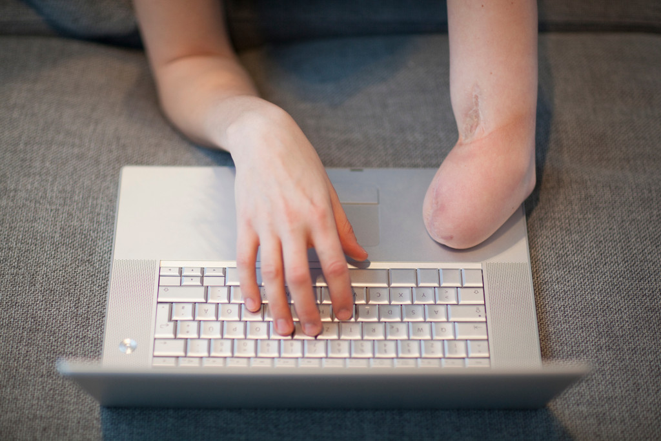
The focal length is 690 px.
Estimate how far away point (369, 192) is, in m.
0.64
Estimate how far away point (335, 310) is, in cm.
56.5
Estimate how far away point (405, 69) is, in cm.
75.8
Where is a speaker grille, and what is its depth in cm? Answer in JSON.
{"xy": [511, 314], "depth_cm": 58.5}
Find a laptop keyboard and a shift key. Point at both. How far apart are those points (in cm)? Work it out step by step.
Laptop keyboard: pixel (359, 340), depth ≈ 57.0 cm
Shift key: pixel (181, 294), depth ≈ 58.6 cm
Difference in the image plane ≈ 15.5 cm
Depth difference = 58.6 − 57.0 = 1.6 cm
Straight-line distance = √(difference in the image plane² + depth difference²) = √(15.5² + 1.6²) = 15.6 cm
